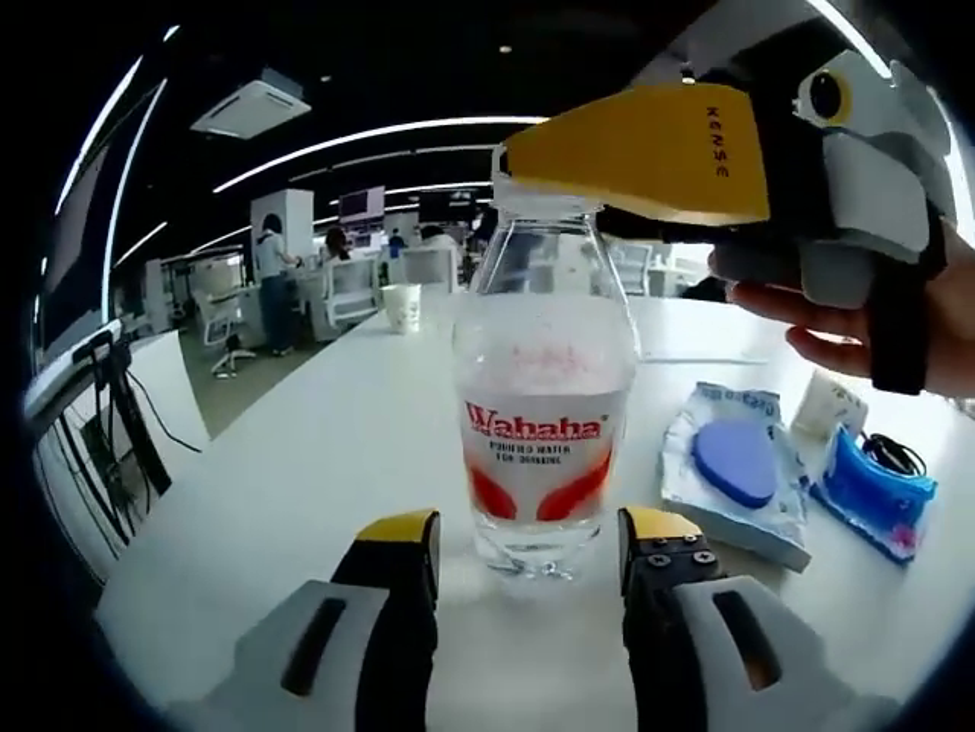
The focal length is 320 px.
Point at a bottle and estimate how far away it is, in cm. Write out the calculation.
Position in the image: (546, 349)
Edge pixels: (454, 352), (629, 389)
Apparent size = sqrt((629 - 454)^2 + (389 - 352)^2) = 179 px
Actual size ≈ 4.8 cm
Distance = focal length * actual size / apparent size = 320 * 4.8 / 179 = 8.6 cm
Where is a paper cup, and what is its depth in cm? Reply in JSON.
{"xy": [401, 298], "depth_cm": 51.5}
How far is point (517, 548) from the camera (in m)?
0.107
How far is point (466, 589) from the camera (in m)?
0.131
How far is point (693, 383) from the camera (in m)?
0.355
